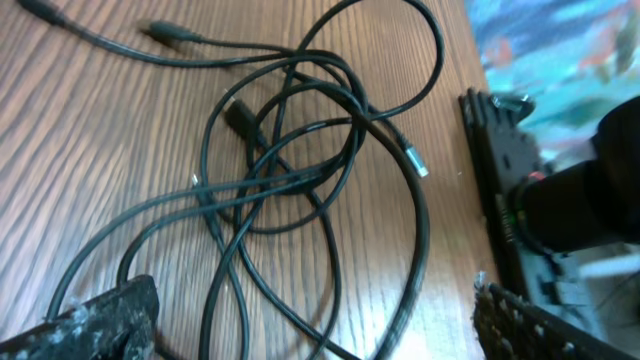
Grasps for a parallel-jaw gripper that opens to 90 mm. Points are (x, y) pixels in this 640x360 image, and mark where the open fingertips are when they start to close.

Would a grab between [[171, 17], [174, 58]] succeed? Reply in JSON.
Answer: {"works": true}

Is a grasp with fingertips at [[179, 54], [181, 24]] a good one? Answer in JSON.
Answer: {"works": true}

